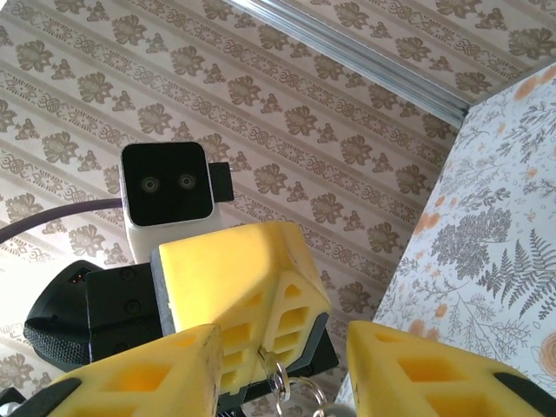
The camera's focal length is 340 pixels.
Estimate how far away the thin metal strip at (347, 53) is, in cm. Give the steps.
Real size: about 5.1 cm
Endpoints: (343, 63), (355, 41)
Apparent size = sqrt((355 - 343)^2 + (63 - 41)^2) = 25 px
Distance from the camera = focal length * real size / apparent size = 340 * 5.1 / 25 = 69.4 cm
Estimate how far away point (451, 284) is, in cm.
45.8
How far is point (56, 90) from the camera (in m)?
0.704
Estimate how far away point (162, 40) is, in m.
0.722
